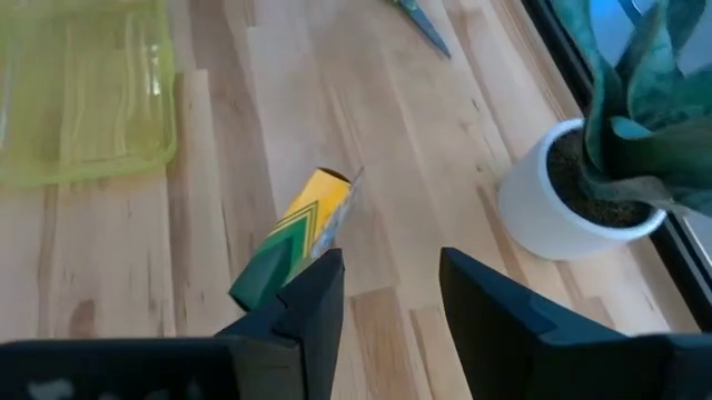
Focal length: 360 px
Compute the depth of the surface at 546,71 in camera coordinates. Use millimetres. A rough figure will do. Tell me briefly.

Depth: 383 mm.

I'm trying to tell which is farther from the camera, the surface at 32,333 or the surface at 505,287. Tell me briefly.

The farther one is the surface at 32,333.

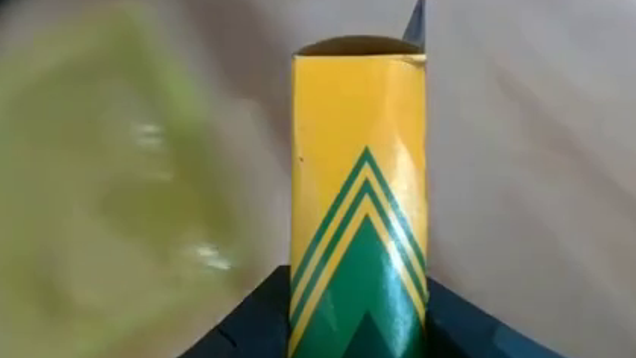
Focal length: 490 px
Compute the depth of the surface at 439,296 in camera coordinates. Use millimetres. A rough figure will do. Tell me briefly.

Depth: 85 mm.

I'm trying to tell which is farther from the camera, the surface at 495,260 or the surface at 263,164. Tell me briefly.

The farther one is the surface at 263,164.

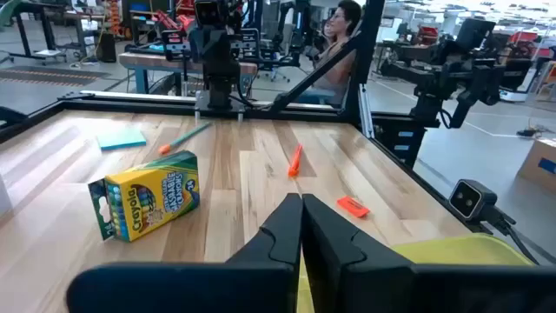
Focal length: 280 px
Compute the depth of the surface at 517,171 in camera coordinates. Use millimetres. A rough figure will do. Tell me briefly.

Depth: 2738 mm.

I'm trying to tell which is farther from the camera, the surface at 413,225 or the surface at 377,27. Tell me briefly.

The farther one is the surface at 377,27.

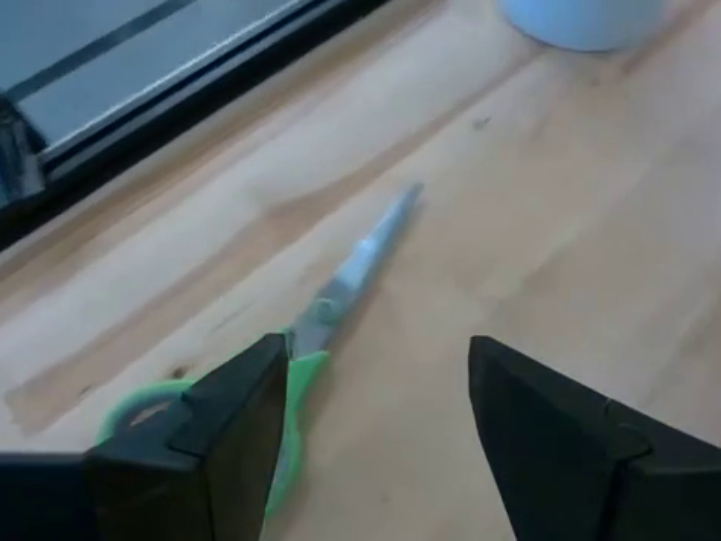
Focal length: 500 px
Compute the depth of the surface at 564,284 in camera coordinates. Use millimetres. A rough figure will do. Tell me briefly.

Depth: 233 mm.

I'm trying to tell which is farther from the camera, the surface at 593,444 or the surface at 503,194. Tell me briefly.

The farther one is the surface at 503,194.

